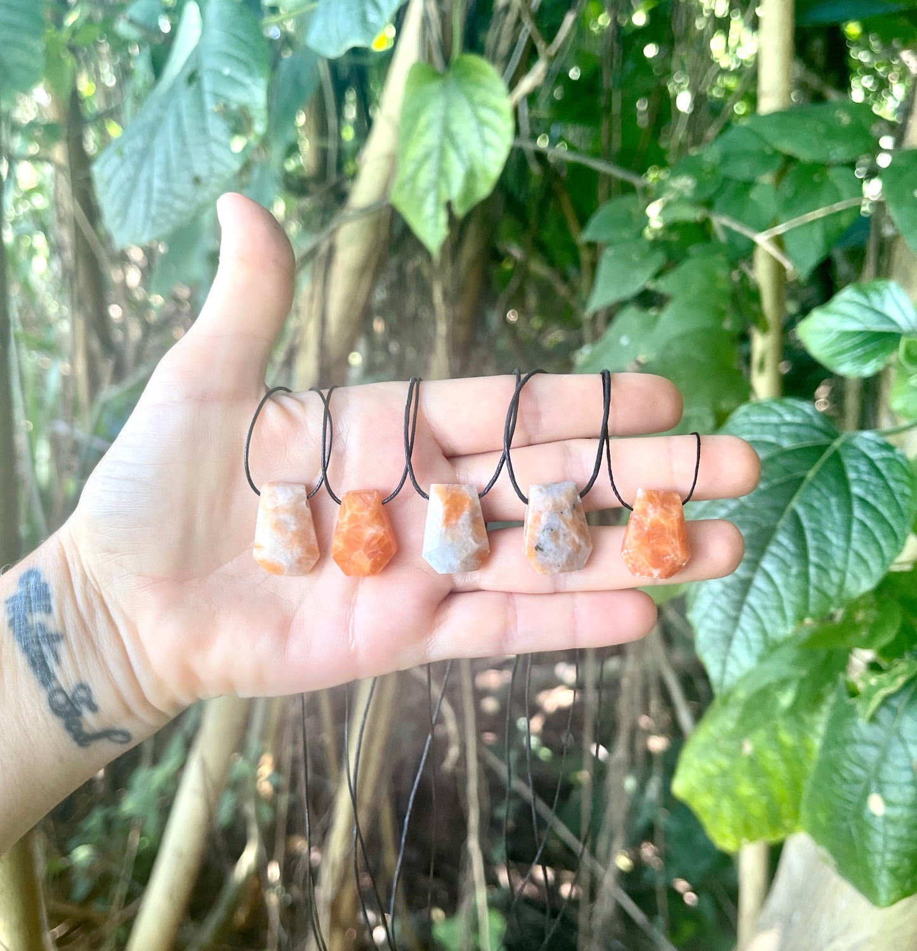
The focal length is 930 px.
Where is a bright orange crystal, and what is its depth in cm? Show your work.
Position in the image: (655, 536)
Edge pixels: (653, 578), (659, 490)
Size in the image = sqrt((659 - 653)^2 + (578 - 490)^2) = 88 px
Real size: about 2.3 cm
Distance = focal length * real size / size in the image = 930 * 2.3 / 88 = 24.3 cm
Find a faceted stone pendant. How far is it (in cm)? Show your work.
Position in the image: (454, 530)
Edge pixels: (452, 485), (457, 571)
Size in the image = sqrt((457 - 452)^2 + (571 - 485)^2) = 86 px
Real size: about 2.3 cm
Distance = focal length * real size / size in the image = 930 * 2.3 / 86 = 24.9 cm
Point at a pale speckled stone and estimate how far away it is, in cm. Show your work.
Position in the image: (556, 529)
Edge pixels: (551, 482), (561, 572)
Size in the image = sqrt((561 - 551)^2 + (572 - 482)^2) = 91 px
Real size: about 2.4 cm
Distance = focal length * real size / size in the image = 930 * 2.4 / 91 = 24.5 cm
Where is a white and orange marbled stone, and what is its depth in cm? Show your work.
Position in the image: (285, 530)
Edge pixels: (280, 482), (289, 574)
Size in the image = sqrt((289 - 280)^2 + (574 - 482)^2) = 92 px
Real size: about 2.5 cm
Distance = focal length * real size / size in the image = 930 * 2.5 / 92 = 25.3 cm
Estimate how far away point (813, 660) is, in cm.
26.2
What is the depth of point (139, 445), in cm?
24.6
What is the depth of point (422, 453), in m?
0.262
